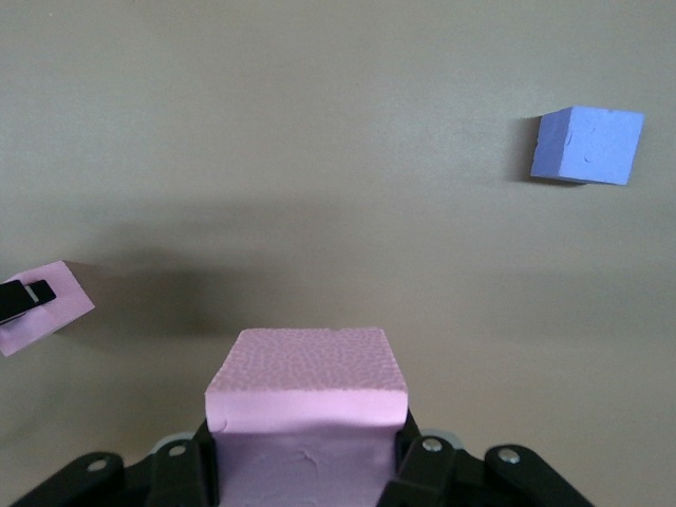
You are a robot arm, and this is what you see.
the point at 539,61 depth value: 38 cm
range to the point at 563,327: 43 cm
the point at 432,126 z-depth: 39 cm
range offset the point at 450,353 behind the point at 548,166: 7 cm
distance between the point at 539,135 and the point at 563,327: 20 cm
the point at 413,221 distance to camera: 41 cm
